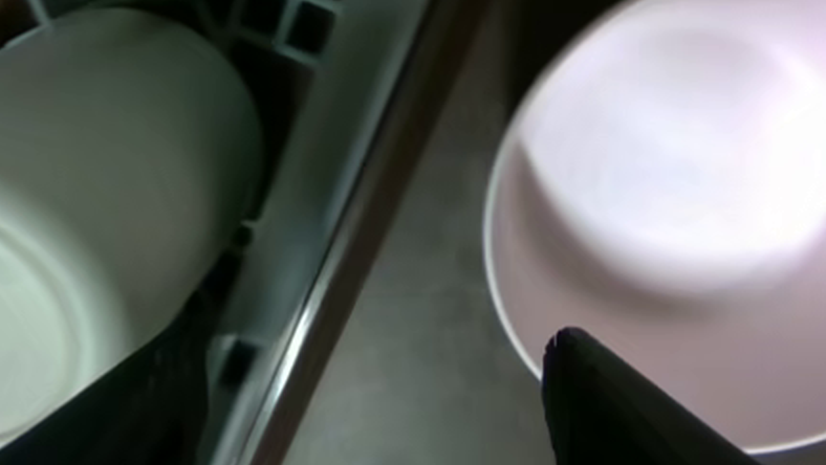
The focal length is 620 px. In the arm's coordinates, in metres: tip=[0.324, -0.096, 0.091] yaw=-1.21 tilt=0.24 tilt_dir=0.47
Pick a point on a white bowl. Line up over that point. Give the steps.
White bowl: pixel (731, 198)
Going straight down, the gripper lands at: (372, 199)
Offset right in the picture ≈ 0.103 m
Offset up in the picture ≈ 0.002 m
Picture right, in the arm's axes = (cos(yaw), sin(yaw)) = (cos(-1.21), sin(-1.21)) = (0.353, -0.936)
Picture up, in the arm's axes = (-sin(yaw), cos(yaw)) = (0.936, 0.353)
Move = offset right · picture right + offset up · picture up = 0.103 · (0.353, -0.936) + 0.002 · (0.936, 0.353) = (0.038, -0.096) m
New position = tip + move = (0.324, -0.096) + (0.038, -0.096) = (0.362, -0.192) m
Length of the move = √(0.038² + (-0.096)²) = 0.103 m
Lined up before moving (within 0.02 m)? 0.103 ≥ 0.02, so no
